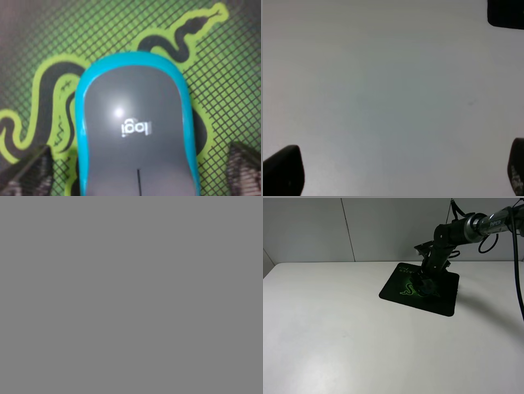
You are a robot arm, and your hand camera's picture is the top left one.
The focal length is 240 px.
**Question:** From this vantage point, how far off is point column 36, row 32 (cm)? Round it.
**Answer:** about 14 cm

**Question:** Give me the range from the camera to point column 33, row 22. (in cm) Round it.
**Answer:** about 14 cm

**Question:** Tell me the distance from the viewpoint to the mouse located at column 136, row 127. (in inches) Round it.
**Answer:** about 4 in

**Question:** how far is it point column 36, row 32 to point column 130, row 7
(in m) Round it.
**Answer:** about 0.05 m

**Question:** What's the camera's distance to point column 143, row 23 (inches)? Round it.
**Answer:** about 5 in

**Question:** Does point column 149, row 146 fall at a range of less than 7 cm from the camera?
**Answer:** no

